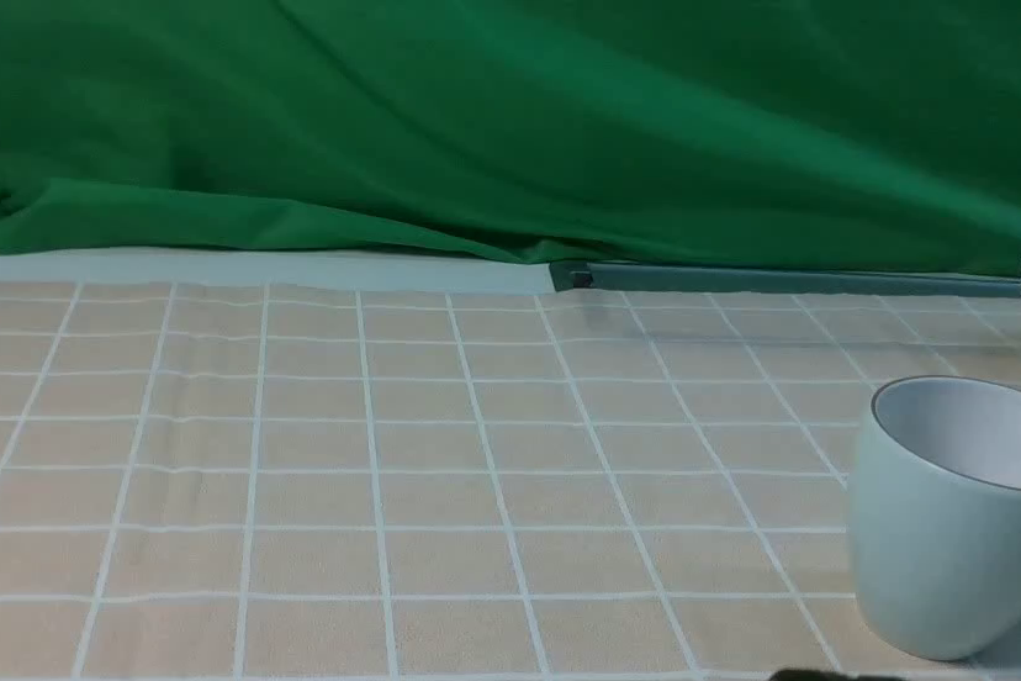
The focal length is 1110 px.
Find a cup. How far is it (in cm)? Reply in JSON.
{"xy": [982, 485], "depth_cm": 31.2}
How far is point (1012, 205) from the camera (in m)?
0.649
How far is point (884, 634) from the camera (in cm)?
36.7
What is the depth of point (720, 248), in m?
0.646
